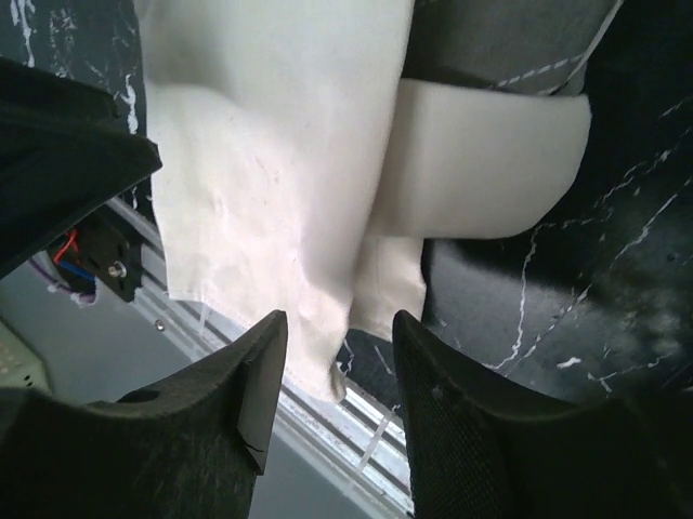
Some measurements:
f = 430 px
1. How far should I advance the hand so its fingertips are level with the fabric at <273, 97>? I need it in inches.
2.8
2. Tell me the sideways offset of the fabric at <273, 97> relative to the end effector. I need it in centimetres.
2.6 to the left
